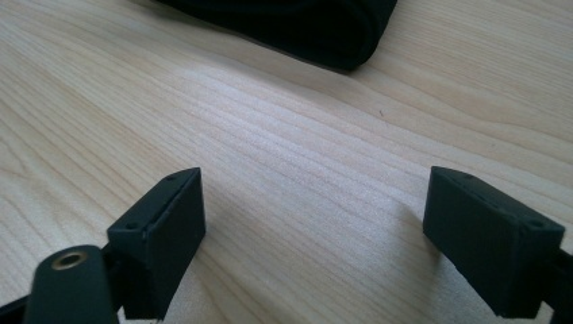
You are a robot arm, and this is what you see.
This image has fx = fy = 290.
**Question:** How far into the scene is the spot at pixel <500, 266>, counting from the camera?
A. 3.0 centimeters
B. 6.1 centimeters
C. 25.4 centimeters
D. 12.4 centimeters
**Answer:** B

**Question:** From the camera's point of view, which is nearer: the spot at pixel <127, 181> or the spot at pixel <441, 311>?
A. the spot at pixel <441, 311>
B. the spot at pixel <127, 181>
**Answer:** A

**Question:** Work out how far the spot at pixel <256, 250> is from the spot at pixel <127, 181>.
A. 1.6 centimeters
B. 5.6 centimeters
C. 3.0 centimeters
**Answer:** B

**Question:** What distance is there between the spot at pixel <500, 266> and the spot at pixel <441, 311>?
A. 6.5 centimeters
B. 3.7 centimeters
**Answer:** B

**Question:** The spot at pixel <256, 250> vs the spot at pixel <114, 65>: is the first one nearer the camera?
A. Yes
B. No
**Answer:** A

